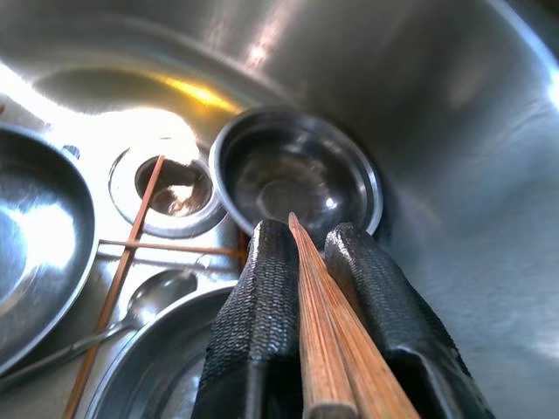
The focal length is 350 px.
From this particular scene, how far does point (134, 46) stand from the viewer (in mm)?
352

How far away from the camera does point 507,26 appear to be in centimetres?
24.1

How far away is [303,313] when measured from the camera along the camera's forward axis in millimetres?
62

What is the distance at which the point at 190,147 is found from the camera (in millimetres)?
357

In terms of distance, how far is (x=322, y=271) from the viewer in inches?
2.96

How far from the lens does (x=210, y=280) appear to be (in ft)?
0.966

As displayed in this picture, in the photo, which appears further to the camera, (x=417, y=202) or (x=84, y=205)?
(x=417, y=202)

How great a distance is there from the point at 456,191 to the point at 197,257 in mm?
213

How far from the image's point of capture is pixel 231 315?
6.1 centimetres

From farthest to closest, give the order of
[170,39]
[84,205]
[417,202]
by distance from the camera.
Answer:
1. [170,39]
2. [417,202]
3. [84,205]

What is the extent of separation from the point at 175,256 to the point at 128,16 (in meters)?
0.237

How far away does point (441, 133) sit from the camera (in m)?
0.283

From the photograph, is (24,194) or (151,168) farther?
(151,168)

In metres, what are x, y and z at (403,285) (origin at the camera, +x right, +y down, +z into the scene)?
(0.023, 0.015, 0.067)

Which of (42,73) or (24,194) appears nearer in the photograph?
(24,194)

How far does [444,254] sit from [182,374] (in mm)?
199

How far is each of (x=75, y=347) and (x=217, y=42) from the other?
0.298 meters

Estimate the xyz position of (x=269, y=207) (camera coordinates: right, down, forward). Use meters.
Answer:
(-0.012, 0.002, 0.338)

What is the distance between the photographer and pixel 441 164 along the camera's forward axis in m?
0.283

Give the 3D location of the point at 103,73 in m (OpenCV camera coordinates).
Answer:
(-0.177, -0.131, 0.347)

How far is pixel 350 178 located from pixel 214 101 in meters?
0.166

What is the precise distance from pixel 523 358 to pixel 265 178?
24.3 cm

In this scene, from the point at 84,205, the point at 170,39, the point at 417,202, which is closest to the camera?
the point at 84,205
